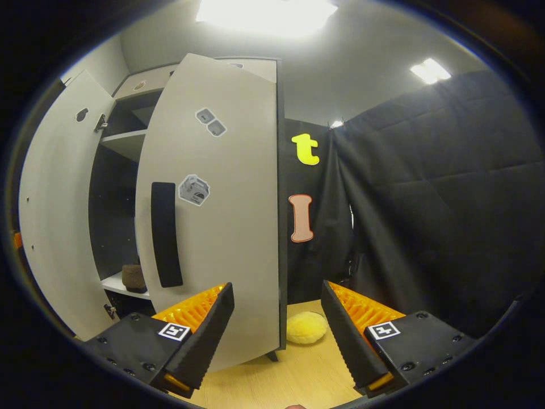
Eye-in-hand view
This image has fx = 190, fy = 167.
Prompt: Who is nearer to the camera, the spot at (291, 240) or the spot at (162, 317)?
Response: The spot at (162, 317).

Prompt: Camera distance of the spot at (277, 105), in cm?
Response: 34.9 cm.

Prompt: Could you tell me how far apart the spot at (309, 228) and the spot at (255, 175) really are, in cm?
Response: 85.1 cm.

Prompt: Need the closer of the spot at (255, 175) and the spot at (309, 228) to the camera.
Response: The spot at (255, 175).

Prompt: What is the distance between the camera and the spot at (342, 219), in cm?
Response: 111.2 cm.

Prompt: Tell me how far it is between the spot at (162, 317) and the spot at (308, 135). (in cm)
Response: 135.4 cm.

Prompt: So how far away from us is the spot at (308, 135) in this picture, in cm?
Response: 121.6 cm.

